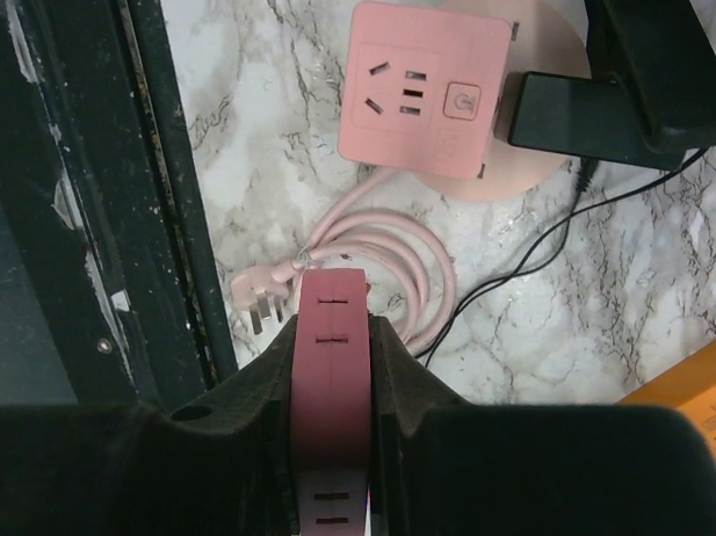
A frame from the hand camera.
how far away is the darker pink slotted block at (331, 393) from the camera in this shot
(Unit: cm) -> approximately 9.2 centimetres
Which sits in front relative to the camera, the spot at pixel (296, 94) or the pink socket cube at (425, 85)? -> the pink socket cube at (425, 85)
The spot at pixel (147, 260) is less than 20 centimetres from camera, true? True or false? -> false
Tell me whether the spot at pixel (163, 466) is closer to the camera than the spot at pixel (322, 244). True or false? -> true
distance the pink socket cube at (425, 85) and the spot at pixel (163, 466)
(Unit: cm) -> approximately 16.5 centimetres
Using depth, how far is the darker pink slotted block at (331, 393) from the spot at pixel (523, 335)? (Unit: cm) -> approximately 23.4 centimetres
